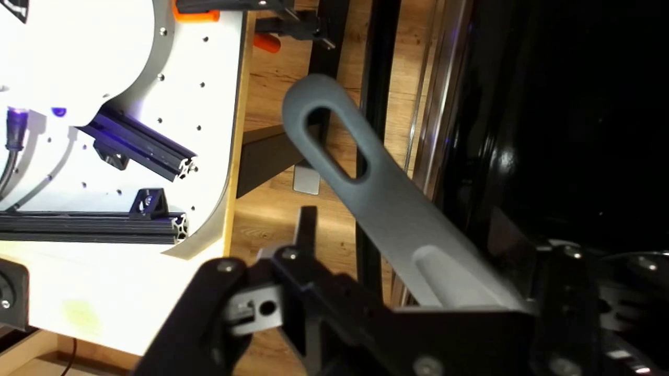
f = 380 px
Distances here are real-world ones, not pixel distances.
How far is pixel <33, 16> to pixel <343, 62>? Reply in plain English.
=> Roughly 92.0 cm in a straight line.
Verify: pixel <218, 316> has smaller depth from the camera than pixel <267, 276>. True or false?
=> True
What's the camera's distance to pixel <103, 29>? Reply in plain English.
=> About 28.9 cm from the camera.
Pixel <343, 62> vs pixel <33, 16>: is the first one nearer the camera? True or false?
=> False
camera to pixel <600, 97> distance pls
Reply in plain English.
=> Somewhere near 21.7 cm.
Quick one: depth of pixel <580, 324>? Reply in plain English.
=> It's roughly 8.3 cm from the lens.
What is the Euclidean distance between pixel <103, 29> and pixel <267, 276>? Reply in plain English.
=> Close to 27.5 cm.
